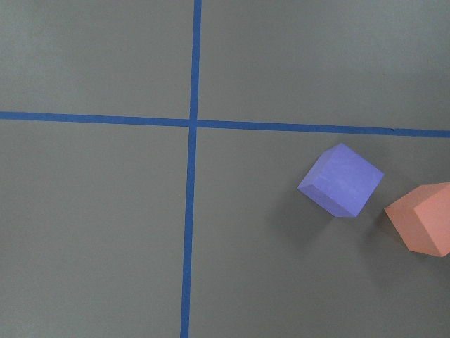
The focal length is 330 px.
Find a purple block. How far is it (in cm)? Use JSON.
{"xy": [341, 181], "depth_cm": 36.0}
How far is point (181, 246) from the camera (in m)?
0.399
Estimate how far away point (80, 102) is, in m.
0.413
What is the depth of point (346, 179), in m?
0.360
